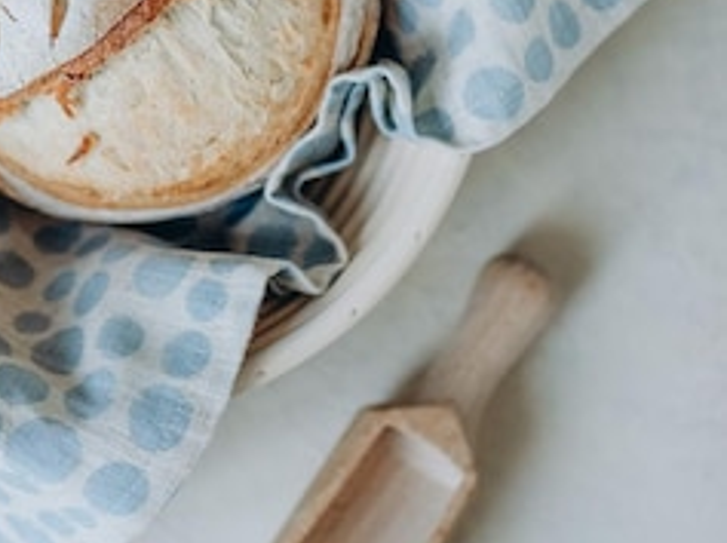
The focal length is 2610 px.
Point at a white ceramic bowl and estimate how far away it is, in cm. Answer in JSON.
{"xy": [372, 240], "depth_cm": 82.4}
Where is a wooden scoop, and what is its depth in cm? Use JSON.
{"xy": [369, 526], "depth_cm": 87.8}
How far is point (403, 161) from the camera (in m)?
0.832
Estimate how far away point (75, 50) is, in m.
0.786
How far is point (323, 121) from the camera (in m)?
0.812
